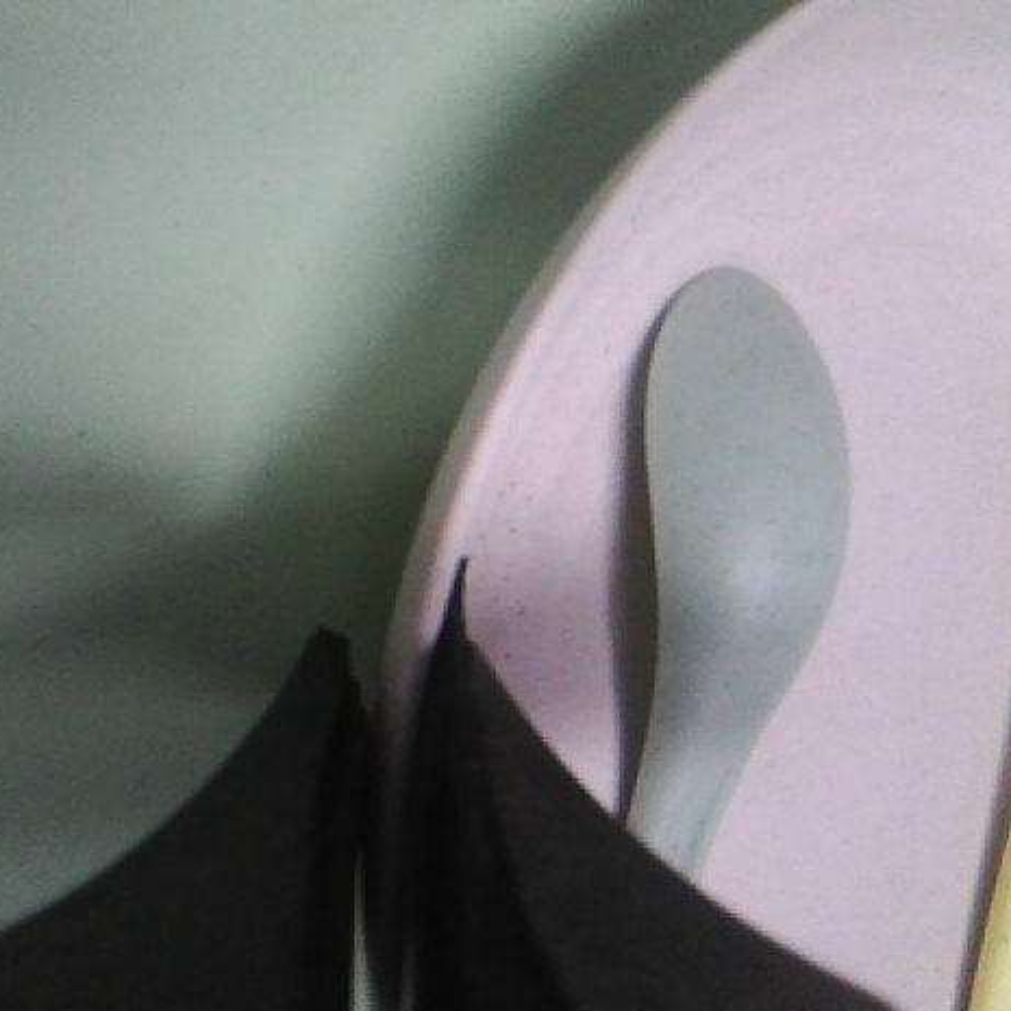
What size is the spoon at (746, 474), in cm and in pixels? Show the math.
Real size: about 8.0 cm
Edge pixels: (736, 778), (753, 276)
Size in the image = sqrt((753 - 736)^2 + (778 - 276)^2) = 502 px
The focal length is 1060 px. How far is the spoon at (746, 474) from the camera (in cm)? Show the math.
Distance = focal length * real size / size in the image = 1060 * 8.0 / 502 = 16.9 cm
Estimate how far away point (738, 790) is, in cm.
17.6
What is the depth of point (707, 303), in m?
0.155
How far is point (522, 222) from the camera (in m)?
0.152
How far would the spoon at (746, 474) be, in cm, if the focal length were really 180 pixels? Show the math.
Distance = focal length * real size / size in the image = 180 * 8.0 / 502 = 2.9 cm
